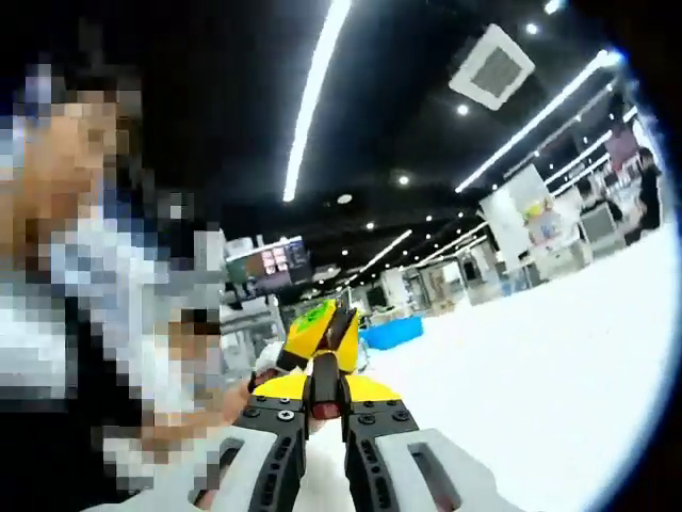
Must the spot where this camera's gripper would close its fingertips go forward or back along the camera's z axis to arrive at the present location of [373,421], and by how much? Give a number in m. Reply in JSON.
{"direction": "back", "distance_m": 0.062}

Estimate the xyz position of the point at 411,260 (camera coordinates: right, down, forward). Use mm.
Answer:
(2083, -221, 5493)

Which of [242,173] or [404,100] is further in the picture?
[242,173]

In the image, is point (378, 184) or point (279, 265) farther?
point (378, 184)

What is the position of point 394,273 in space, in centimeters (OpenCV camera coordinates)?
(162.8, 10.5, 553.2)

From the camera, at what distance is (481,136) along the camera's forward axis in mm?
2425

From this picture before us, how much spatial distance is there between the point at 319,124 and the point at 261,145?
2.340 feet

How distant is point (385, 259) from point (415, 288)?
3.451 feet

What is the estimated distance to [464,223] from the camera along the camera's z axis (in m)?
4.995

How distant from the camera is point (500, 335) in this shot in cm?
42.4

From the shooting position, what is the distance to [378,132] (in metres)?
2.402

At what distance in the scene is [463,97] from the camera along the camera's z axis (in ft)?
5.823

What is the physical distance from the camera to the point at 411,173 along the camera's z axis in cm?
327.7

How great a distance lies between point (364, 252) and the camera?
5.546 m

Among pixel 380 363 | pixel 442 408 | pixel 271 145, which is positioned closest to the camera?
pixel 442 408

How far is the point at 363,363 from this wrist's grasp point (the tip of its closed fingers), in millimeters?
631

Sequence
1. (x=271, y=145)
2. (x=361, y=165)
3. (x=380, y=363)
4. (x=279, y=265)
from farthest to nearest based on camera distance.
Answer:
(x=361, y=165), (x=271, y=145), (x=279, y=265), (x=380, y=363)

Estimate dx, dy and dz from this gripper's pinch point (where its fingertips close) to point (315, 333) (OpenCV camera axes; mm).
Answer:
(-21, -12, 20)

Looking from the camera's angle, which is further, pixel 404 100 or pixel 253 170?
pixel 253 170

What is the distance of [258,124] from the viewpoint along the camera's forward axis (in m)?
1.974

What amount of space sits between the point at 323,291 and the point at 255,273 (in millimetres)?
4158

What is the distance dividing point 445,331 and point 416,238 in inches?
194.05

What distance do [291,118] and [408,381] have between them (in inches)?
99.32

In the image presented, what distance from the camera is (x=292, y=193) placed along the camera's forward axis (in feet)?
10.263

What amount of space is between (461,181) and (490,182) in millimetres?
913

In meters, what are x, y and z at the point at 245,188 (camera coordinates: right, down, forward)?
(-1.192, -1.143, 2.868)

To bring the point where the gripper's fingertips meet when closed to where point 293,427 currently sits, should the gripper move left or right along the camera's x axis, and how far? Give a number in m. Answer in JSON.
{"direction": "left", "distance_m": 0.024}
